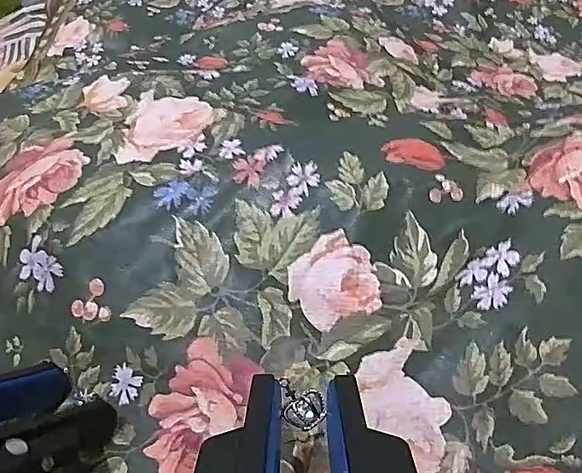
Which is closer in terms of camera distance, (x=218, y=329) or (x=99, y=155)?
(x=218, y=329)

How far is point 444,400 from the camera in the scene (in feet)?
0.438

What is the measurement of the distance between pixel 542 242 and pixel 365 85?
0.701 feet

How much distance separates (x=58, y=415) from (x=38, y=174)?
0.138 metres

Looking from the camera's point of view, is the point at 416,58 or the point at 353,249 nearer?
the point at 353,249

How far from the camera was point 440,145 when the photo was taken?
0.225m

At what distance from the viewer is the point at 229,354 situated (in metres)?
0.187

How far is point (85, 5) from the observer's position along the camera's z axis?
1.737ft

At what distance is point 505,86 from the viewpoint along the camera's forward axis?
41.2 centimetres

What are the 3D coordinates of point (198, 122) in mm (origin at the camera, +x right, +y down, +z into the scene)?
(-47, -58, 263)

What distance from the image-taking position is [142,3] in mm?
543

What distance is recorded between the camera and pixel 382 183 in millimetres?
202

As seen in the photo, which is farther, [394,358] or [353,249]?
[353,249]

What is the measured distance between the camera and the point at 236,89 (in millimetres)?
293

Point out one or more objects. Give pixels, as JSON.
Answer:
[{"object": "silver charm", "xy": [303, 410]}]

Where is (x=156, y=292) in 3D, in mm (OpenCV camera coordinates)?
(-52, 21, 201)

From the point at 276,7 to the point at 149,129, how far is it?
242 millimetres

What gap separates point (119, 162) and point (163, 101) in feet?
0.165
